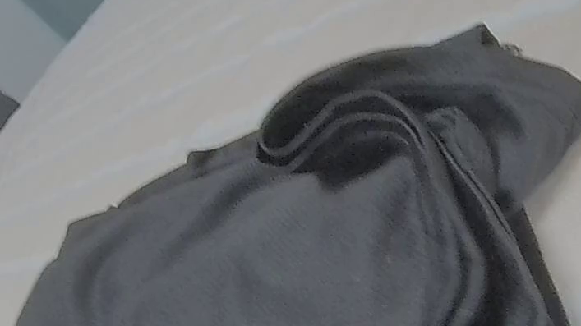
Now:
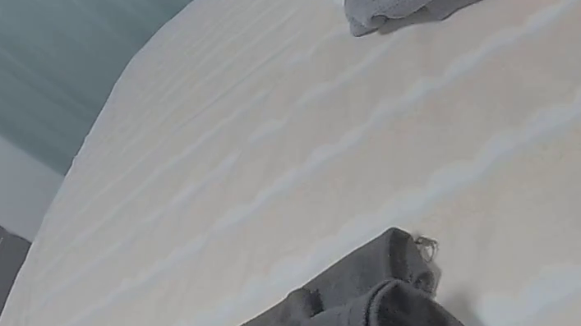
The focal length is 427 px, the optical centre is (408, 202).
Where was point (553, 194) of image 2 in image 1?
out of view
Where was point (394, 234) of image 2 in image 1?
[482, 32]
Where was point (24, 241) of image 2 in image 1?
[13, 102]
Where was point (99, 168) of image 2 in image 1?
[123, 18]
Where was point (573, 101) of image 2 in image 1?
out of view
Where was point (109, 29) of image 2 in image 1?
out of view
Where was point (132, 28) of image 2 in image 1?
out of view
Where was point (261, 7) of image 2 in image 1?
out of view
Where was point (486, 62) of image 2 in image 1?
out of view
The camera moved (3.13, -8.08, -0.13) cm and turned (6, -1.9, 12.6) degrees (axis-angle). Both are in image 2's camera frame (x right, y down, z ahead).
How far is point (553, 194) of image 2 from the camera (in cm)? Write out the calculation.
Same point in image 1: out of view, so can't triangulate
Depth: about 17.7 cm
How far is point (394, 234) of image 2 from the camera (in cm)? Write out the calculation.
Same point in image 1: (482, 32)
Lens distortion: too large to triangulate
Depth: about 19.5 cm
